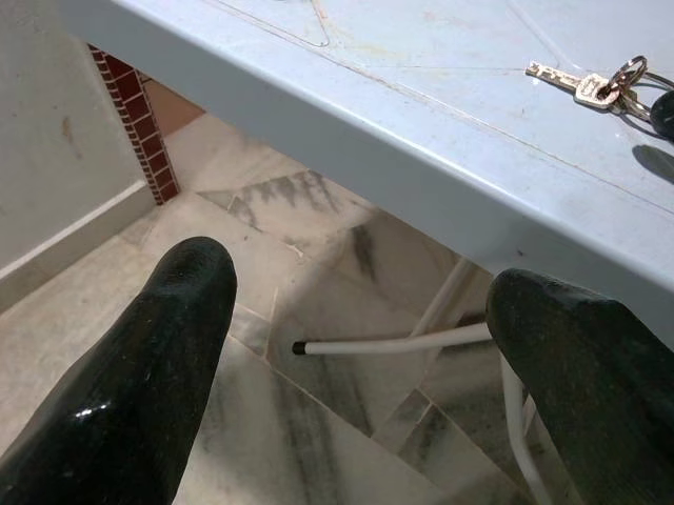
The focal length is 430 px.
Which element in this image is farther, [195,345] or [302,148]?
[302,148]

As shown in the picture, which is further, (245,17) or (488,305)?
(245,17)

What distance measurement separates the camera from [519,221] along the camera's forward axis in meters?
0.156

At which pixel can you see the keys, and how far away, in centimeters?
(591, 84), 19.2 centimeters

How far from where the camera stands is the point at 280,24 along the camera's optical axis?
21.9 centimetres

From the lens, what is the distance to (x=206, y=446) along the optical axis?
78.0 cm

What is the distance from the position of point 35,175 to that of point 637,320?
0.989 metres

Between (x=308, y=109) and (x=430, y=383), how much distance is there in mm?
762

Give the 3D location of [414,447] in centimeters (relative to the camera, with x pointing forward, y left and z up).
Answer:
(79.4, -13.9, -36.4)

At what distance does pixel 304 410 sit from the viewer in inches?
32.26

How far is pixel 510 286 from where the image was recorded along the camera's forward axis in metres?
0.095

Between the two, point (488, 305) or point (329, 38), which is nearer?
point (488, 305)

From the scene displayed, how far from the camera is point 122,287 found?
926mm

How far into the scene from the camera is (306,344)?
850mm

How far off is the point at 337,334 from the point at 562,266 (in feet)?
2.502

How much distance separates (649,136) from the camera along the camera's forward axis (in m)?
0.180

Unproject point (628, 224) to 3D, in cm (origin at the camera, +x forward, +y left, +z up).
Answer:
(14.9, -10.1, 1.0)
